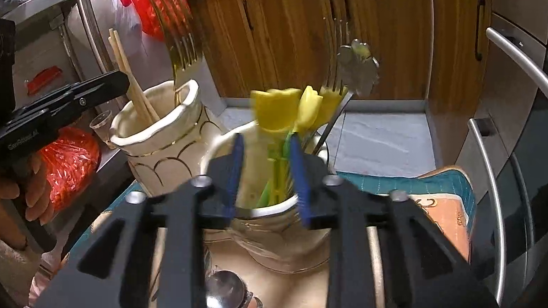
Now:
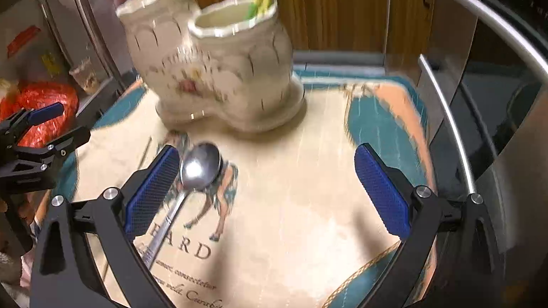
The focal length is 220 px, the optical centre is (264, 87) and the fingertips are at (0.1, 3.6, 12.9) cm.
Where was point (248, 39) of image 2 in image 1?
[280, 220]
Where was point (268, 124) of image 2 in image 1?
[302, 267]
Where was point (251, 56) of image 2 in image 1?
[283, 233]
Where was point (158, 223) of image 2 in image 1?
out of view
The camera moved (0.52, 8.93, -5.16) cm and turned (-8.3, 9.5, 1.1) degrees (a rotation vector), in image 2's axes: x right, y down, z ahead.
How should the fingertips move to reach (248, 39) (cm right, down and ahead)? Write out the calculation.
Same point in image 1: (280, 220)
Lens distortion: too large to triangulate
Depth ≈ 16.1 cm
Right of the camera = (x - centre x) · depth / focal length = (248 - 264) · 16.1 / 220 = -1.2 cm
Down from the camera = (y - centre y) · depth / focal length = (39 - 87) · 16.1 / 220 = -3.5 cm
Offset = (right, down, depth) - fingertips = (-1.2, -3.5, 16.1) - (0.1, 3.6, 12.9) = (-1.3, -7.1, 3.2) cm
If I closed now, would that point be between the fingertips? no
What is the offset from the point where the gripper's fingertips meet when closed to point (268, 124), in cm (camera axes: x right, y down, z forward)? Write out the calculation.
Same point in image 1: (302, 267)
Lens distortion: too large to triangulate
Depth ≈ 20.4 cm
Right of the camera = (x - centre x) · depth / focal length = (268 - 264) · 20.4 / 220 = 0.4 cm
Down from the camera = (y - centre y) · depth / focal length = (124 - 87) · 20.4 / 220 = 3.4 cm
Offset = (right, down, depth) - fingertips = (0.4, 3.4, 20.4) - (0.1, 3.6, 12.9) = (0.3, -0.2, 7.5) cm
If I closed now, would that point be between the fingertips? no
